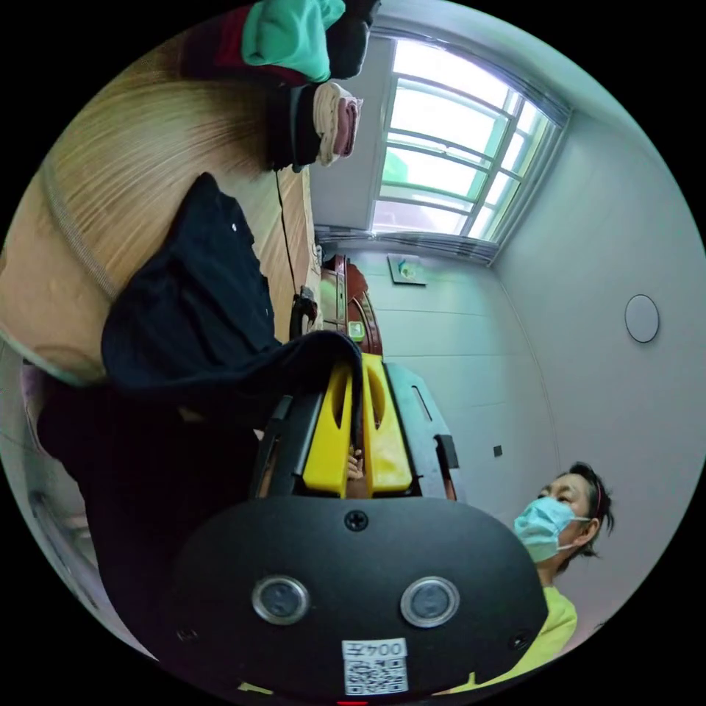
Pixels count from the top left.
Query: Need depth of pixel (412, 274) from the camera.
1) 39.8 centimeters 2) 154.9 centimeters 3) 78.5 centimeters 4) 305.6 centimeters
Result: 4
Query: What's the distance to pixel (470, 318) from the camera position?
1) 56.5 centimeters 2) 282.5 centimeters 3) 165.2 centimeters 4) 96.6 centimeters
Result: 2
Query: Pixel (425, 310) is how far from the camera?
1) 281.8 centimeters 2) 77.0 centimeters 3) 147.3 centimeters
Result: 1
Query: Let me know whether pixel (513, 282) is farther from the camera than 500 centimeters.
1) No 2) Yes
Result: 1
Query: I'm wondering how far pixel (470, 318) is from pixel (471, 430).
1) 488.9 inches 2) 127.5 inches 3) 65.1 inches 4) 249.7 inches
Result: 3
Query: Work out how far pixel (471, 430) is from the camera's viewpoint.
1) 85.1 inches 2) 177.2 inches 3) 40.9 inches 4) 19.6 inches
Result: 1
